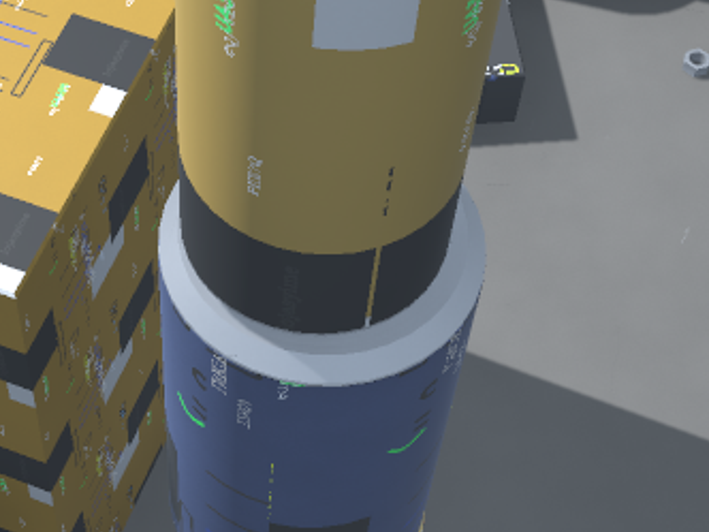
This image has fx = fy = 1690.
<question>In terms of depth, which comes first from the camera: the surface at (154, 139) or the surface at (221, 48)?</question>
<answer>the surface at (221, 48)</answer>
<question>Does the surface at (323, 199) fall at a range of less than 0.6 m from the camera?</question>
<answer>yes</answer>
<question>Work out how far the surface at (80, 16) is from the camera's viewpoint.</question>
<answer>0.423 m</answer>
